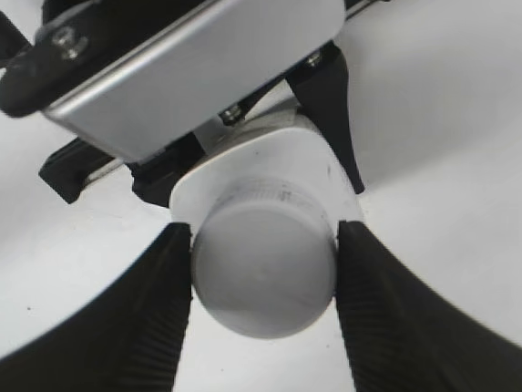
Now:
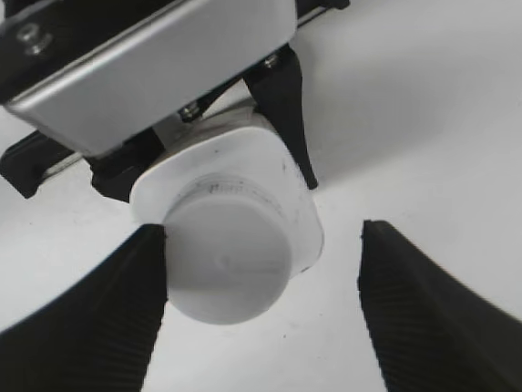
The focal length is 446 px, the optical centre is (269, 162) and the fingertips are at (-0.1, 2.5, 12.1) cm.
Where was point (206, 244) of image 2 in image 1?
[245, 252]
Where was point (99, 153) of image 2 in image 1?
[140, 159]
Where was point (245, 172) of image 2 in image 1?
[287, 176]
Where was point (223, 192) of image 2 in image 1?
[263, 197]
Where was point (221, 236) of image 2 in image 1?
[261, 244]
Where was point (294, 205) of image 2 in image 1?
[339, 210]
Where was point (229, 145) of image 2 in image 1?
[269, 147]
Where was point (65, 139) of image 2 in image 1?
[104, 145]
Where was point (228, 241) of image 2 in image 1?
[267, 249]
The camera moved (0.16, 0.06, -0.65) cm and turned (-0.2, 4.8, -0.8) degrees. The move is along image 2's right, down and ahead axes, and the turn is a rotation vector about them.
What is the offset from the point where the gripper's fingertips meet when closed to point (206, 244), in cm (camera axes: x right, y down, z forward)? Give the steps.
Match in image 1: (245, 252)
Lens distortion: small
With the camera's turn undone = (245, 252) rotated by (0.2, -4.8, 0.8) degrees = (206, 251)
Shift in y = 251 − 244 = 7 px, too small to triangulate
Depth ≈ 12.0 cm
Right of the camera = (x − centre x) × depth ÷ focal length = (206 − 269) × 12.0 ÷ 446 = -1.7 cm
Down from the camera = (y − centre y) × depth ÷ focal length = (244 − 162) × 12.0 ÷ 446 = 2.2 cm
From the fingertips = (right, down, depth) − fingertips = (-1.7, 2.2, 12.0) − (-0.1, 2.5, 12.1) = (-1.6, -0.3, -0.1) cm
Between the fingers? yes
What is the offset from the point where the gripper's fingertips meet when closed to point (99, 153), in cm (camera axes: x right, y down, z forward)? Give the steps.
Match in image 1: (140, 159)
Lens distortion: small
With the camera's turn undone = (140, 159) rotated by (0.2, -4.8, 0.8) degrees = (98, 155)
Shift in y = 155 − 153 = 2 px, too small to triangulate
Depth ≈ 10.9 cm
Right of the camera = (x − centre x) × depth ÷ focal length = (99 − 269) × 10.9 ÷ 446 = -4.2 cm
Down from the camera = (y − centre y) × depth ÷ focal length = (153 − 162) × 10.9 ÷ 446 = -0.2 cm
From the fingertips = (right, down, depth) − fingertips = (-4.2, -0.2, 10.9) − (-0.1, 2.5, 12.1) = (-4.1, -2.7, -1.2) cm
Between the fingers? no
